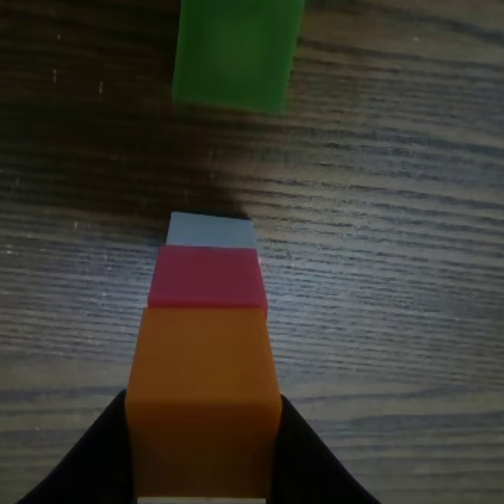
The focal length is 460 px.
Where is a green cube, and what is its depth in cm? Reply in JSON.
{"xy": [238, 34], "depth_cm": 9.7}
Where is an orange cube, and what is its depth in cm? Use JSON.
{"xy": [203, 392], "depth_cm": 8.0}
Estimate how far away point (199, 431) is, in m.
0.079
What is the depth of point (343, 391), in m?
0.172
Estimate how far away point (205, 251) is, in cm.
12.5
